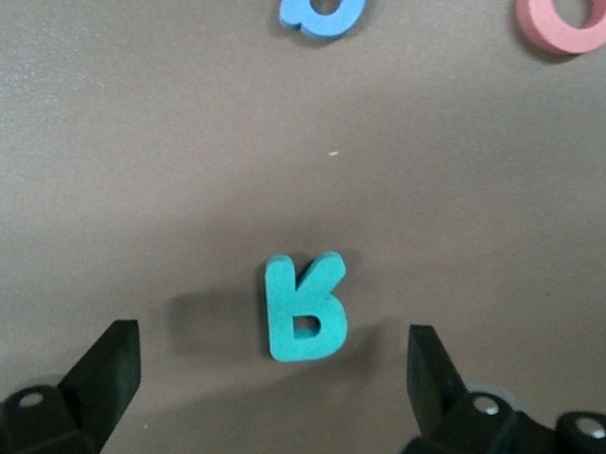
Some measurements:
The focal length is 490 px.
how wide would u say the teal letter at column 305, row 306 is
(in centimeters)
roughly 2.4 cm

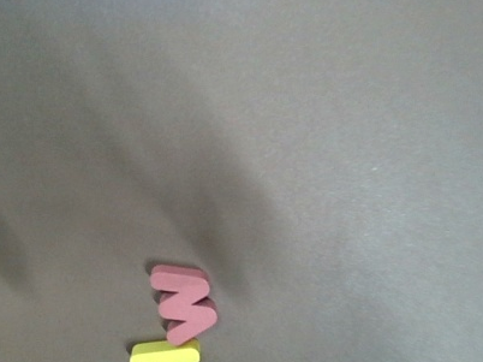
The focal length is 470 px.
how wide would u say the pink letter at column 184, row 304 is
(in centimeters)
roughly 2.2 cm

